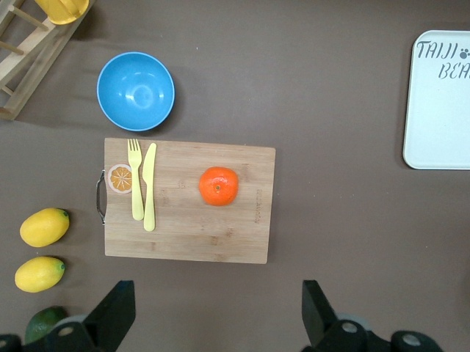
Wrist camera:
If a camera's view just spans the blue bowl at (134, 87), would the orange at (219, 181) at that same distance fit inside it too?
Options: yes | no
yes

Is it false that the orange at (219, 181) is smaller than the blue bowl at (134, 87) in real life?
Options: no | yes
no

